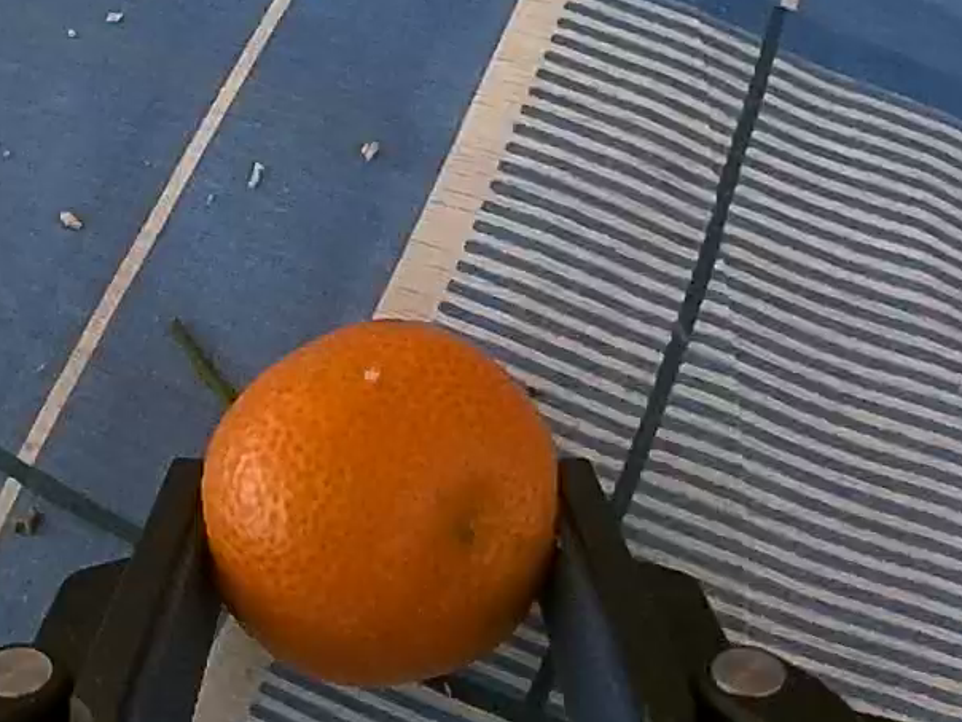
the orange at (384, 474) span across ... 3.8 cm
